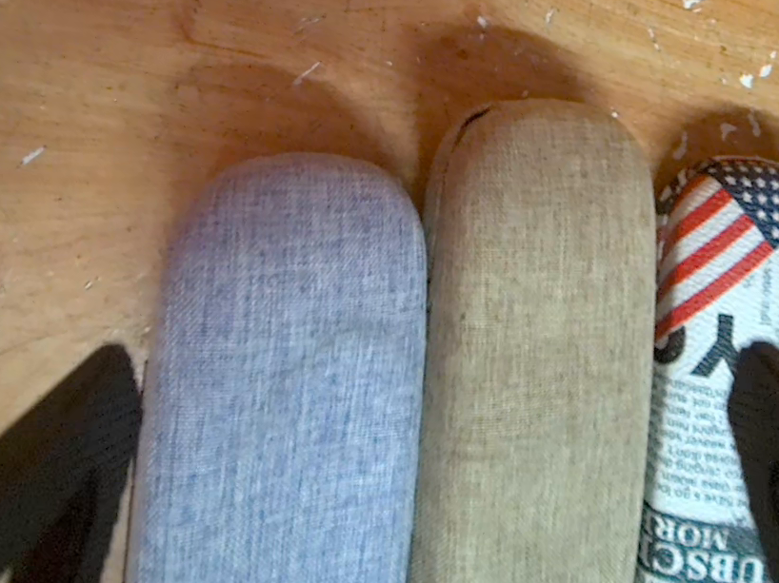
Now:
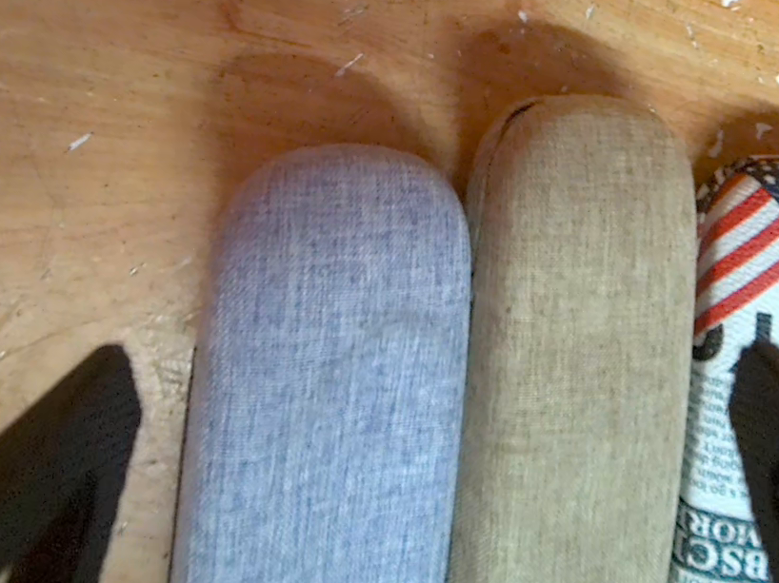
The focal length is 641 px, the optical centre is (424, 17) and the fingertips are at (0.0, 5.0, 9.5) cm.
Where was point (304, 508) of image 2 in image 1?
[256, 520]
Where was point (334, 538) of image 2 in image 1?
[289, 550]
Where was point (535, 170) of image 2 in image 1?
[488, 176]
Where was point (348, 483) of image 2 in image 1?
[302, 494]
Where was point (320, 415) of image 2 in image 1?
[271, 425]
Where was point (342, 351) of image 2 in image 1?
[292, 361]
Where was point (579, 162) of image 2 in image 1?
[533, 166]
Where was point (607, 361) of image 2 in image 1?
[564, 366]
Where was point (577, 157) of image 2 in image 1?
[531, 161]
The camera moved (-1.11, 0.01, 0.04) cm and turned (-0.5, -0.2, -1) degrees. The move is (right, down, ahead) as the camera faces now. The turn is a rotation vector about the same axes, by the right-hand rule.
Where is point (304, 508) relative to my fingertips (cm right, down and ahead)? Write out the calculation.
Same point in image 1: (256, 520)
Lens distortion: small
Without the rotation = (256, 520) rotated by (0.5, 0.2, 1) degrees = (251, 508)
Disparity in x = 251 - 304 = -53 px
Pixels from centre = 251 - 424 = -173 px
Depth = (focal length · move right - pixels from centre · move ahead) / disparity = (641 · (-1.11) - (-173) · 0.04) / (-53) = (-711.51 - (-6.92)) / (-53) = -704.59 / (-53) = 13.3 cm
Right of the camera ≈ -2.5 cm
Down from the camera ≈ 9.6 cm
From the fingertips = (right, down, depth) - fingertips = (-2.5, 9.6, 13.3) - (0.0, 5.0, 9.5) = (-2.5, 4.6, 3.8) cm
Between the fingers? no
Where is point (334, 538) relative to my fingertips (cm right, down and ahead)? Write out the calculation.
Same point in image 1: (289, 550)
Lens distortion: small
Without the rotation = (289, 550) rotated by (0.5, 0.2, 1) degrees = (283, 538)
Disparity in x = 283 - 334 = -51 px
Pixels from centre = 283 - 424 = -141 px
Depth = (focal length · move right - pixels from centre · move ahead) / disparity = (641 · (-1.11) - (-141) · 0.04) / (-51) = (-711.51 - (-5.64)) / (-51) = -705.87 / (-51) = 13.8 cm
Right of the camera ≈ -2.0 cm
Down from the camera ≈ 10.6 cm
From the fingertips = (right, down, depth) - fingertips = (-2.0, 10.6, 13.8) - (0.0, 5.0, 9.5) = (-2.0, 5.6, 4.3) cm
Between the fingers? no
